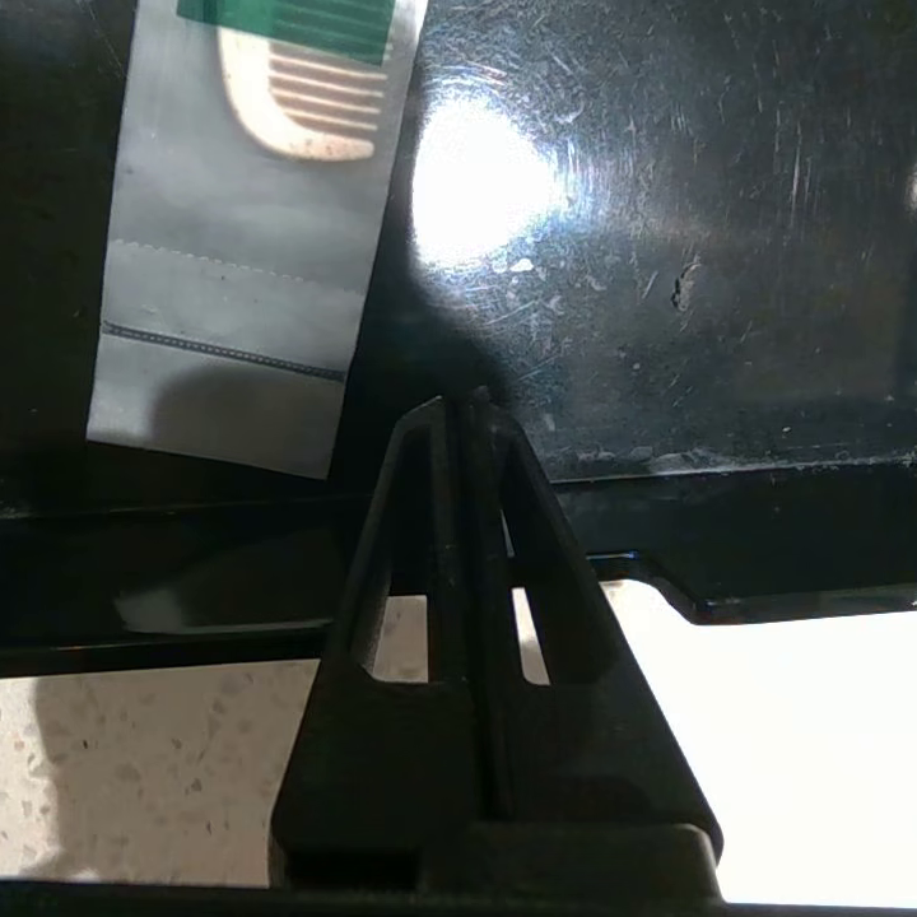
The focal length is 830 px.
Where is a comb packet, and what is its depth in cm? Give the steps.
Pixel: (245, 256)
Edge pixels: (112, 195), (377, 240)
Apparent size = √((377 - 112)² + (240 - 195)²) = 269 px
Real size ≈ 4.3 cm
Depth = focal length × real size / apparent size = 830 × 4.3 / 269 = 13.3 cm
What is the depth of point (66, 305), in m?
0.135
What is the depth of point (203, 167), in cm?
13.2
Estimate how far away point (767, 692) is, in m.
0.162
